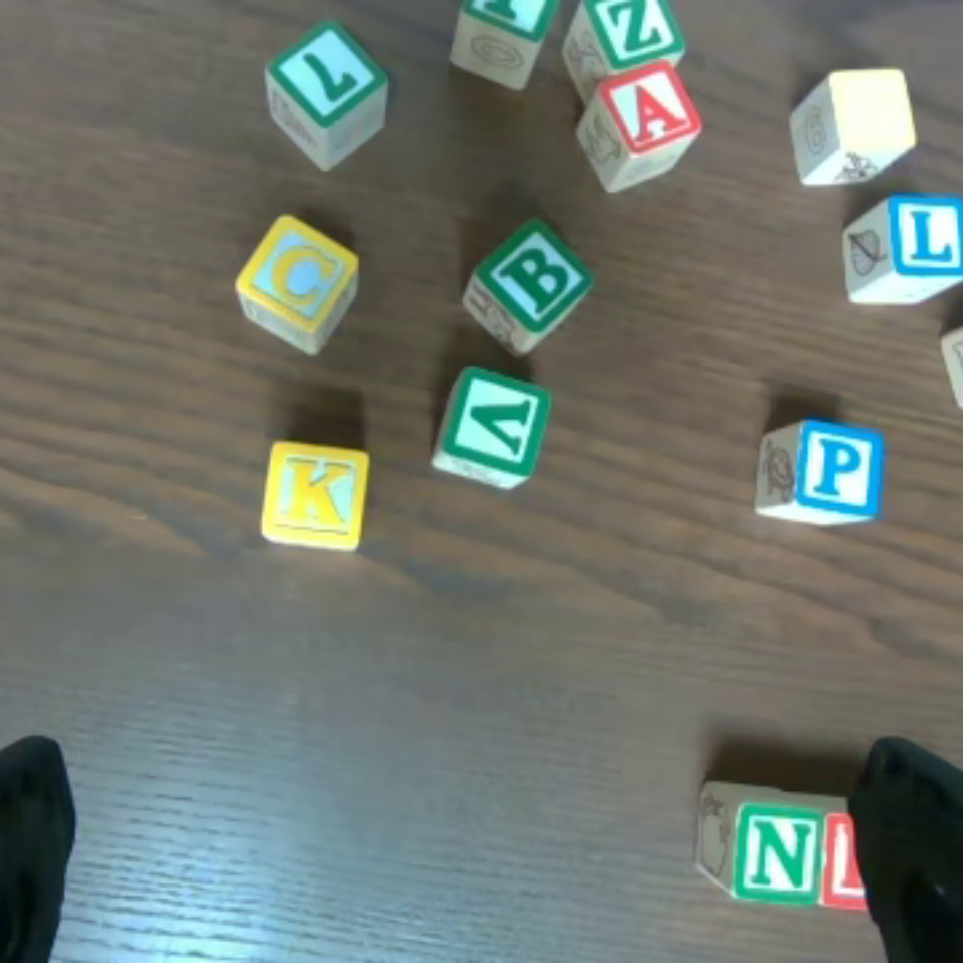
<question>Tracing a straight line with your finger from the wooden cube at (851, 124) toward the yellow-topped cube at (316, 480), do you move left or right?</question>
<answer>left</answer>
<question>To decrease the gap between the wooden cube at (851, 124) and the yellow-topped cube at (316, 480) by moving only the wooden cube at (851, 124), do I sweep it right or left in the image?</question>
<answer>left</answer>
